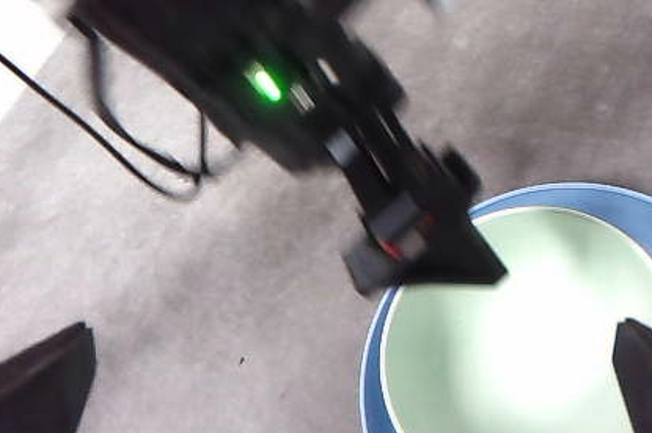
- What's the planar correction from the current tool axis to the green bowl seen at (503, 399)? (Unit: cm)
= right 7.4, then down 16.1
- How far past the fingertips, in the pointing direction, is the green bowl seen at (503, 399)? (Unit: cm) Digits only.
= 18.5
